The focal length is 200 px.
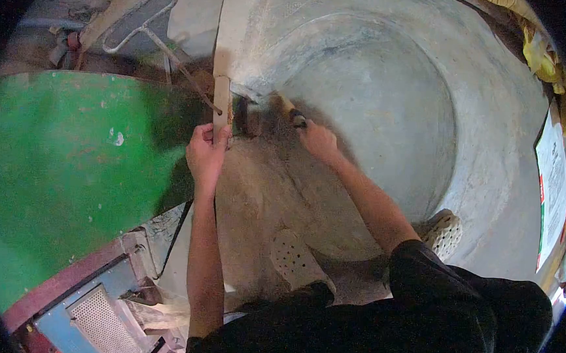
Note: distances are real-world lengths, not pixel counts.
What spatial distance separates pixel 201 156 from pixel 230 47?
1.040 ft

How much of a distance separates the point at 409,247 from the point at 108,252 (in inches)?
44.05

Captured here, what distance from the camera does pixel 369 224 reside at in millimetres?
390

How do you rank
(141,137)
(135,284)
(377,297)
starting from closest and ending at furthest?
(141,137)
(377,297)
(135,284)

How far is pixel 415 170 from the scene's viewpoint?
0.503 meters

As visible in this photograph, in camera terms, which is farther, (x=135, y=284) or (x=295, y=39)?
(x=135, y=284)

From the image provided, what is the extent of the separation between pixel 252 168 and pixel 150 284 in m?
0.887

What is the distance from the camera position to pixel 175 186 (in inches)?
23.56

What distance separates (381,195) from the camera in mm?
391

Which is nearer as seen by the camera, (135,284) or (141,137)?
(141,137)

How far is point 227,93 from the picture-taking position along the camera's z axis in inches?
16.60

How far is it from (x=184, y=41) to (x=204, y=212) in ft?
2.024

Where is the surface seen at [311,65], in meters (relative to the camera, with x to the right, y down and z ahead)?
(0.100, -0.393, 0.623)

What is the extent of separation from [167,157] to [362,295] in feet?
2.461

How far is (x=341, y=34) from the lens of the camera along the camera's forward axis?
47.7 cm

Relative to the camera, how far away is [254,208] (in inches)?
21.37

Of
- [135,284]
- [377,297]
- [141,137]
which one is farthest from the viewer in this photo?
[135,284]

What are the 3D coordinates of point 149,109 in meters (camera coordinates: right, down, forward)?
(-0.369, -0.191, 0.445)

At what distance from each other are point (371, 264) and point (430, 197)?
274 millimetres

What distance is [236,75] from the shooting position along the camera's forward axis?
0.475 metres

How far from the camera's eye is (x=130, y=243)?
69.5 centimetres

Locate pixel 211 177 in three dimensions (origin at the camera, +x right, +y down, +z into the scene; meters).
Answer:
(-0.137, 0.002, 0.368)
